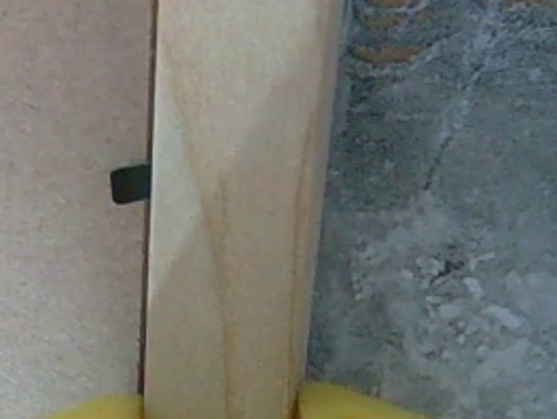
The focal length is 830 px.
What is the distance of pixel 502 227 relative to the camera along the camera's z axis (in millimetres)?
89

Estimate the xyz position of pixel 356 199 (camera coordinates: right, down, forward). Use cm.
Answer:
(0.8, -0.1, 9.1)

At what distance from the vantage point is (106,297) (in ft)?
0.33

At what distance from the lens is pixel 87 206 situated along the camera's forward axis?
3.79 inches

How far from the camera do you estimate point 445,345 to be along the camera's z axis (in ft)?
0.32

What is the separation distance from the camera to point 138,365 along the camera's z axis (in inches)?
4.04

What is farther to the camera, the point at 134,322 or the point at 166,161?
the point at 134,322

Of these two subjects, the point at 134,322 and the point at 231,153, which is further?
the point at 134,322

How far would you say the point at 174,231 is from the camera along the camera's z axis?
0.263 ft

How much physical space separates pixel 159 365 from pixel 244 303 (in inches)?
0.45

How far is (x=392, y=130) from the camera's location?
0.09 metres

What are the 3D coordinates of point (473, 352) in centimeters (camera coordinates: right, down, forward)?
(2.1, 1.6, 9.6)

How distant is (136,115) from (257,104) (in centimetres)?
2.1

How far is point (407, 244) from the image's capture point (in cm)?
9.2

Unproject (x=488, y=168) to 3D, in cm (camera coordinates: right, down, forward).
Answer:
(2.1, -0.4, 8.7)

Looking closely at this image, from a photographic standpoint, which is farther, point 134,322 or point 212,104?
point 134,322

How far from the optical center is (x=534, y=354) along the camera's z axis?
0.10m
